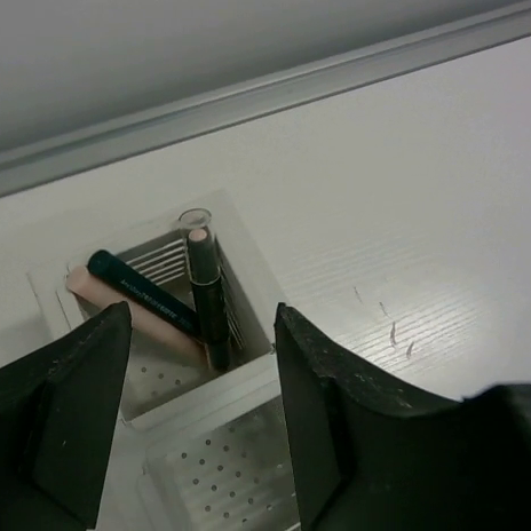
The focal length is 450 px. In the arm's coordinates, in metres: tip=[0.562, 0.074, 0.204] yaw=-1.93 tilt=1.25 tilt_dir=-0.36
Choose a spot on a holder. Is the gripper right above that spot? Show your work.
Holder: pixel (197, 404)
Going straight down, the gripper lands at: (206, 362)
Offset right in the picture ≈ -0.004 m
Offset up in the picture ≈ -0.025 m
Picture right, in the arm's axes = (cos(yaw), sin(yaw)) = (cos(-1.93), sin(-1.93)) = (-0.352, -0.936)
Picture up, in the arm's axes = (-sin(yaw), cos(yaw)) = (0.936, -0.352)
Move = offset right · picture right + offset up · picture up = -0.004 · (-0.352, -0.936) + (-0.025) · (0.936, -0.352) = (-0.022, 0.013) m
Goal = tip + move = (0.562, 0.074) + (-0.022, 0.013) = (0.540, 0.087) m
Length of the move = √((-0.022)² + 0.013²) = 0.026 m
Lined up (within 0.02 m)? 0.026 ≥ 0.02, so no
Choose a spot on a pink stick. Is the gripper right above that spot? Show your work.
Pink stick: pixel (140, 316)
Going straight down, the gripper lands at: (206, 362)
Offset right in the picture ≈ -0.032 m
Offset up in the picture ≈ 0.018 m
Picture right, in the arm's axes = (cos(yaw), sin(yaw)) = (cos(-1.93), sin(-1.93)) = (-0.352, -0.936)
Picture up, in the arm's axes = (-sin(yaw), cos(yaw)) = (0.936, -0.352)
Move = offset right · picture right + offset up · picture up = -0.032 · (-0.352, -0.936) + 0.018 · (0.936, -0.352) = (0.028, 0.024) m
Goal = tip + move = (0.562, 0.074) + (0.028, 0.024) = (0.590, 0.098) m
Length of the move = √(0.028² + 0.024²) = 0.037 m
Lined up (within 0.02 m)? 0.037 ≥ 0.02, so no
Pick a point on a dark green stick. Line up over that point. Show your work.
Dark green stick: pixel (141, 292)
Going straight down, the gripper lands at: (206, 362)
Offset right in the picture ≈ -0.031 m
Offset up in the picture ≈ 0.027 m
Picture right, in the arm's axes = (cos(yaw), sin(yaw)) = (cos(-1.93), sin(-1.93)) = (-0.352, -0.936)
Picture up, in the arm's axes = (-sin(yaw), cos(yaw)) = (0.936, -0.352)
Move = offset right · picture right + offset up · picture up = -0.031 · (-0.352, -0.936) + 0.027 · (0.936, -0.352) = (0.036, 0.020) m
Goal = tip + move = (0.562, 0.074) + (0.036, 0.020) = (0.598, 0.094) m
Length of the move = √(0.036² + 0.020²) = 0.041 m
Lined up before the move (within 0.02 m)? 0.041 ≥ 0.02, so no
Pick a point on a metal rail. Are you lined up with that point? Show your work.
Metal rail: pixel (197, 102)
Going straight down, the gripper lands at: (206, 362)
Offset right in the picture ≈ -0.011 m
Offset up in the picture ≈ 0.252 m
Picture right, in the arm's axes = (cos(yaw), sin(yaw)) = (cos(-1.93), sin(-1.93)) = (-0.352, -0.936)
Picture up, in the arm's axes = (-sin(yaw), cos(yaw)) = (0.936, -0.352)
Move = offset right · picture right + offset up · picture up = -0.011 · (-0.352, -0.936) + 0.252 · (0.936, -0.352) = (0.240, -0.078) m
Goal = tip + move = (0.562, 0.074) + (0.240, -0.078) = (0.802, -0.004) m
Length of the move = √(0.240² + (-0.078)²) = 0.252 m
Lined up (within 0.02 m)? 0.252 ≥ 0.02, so no
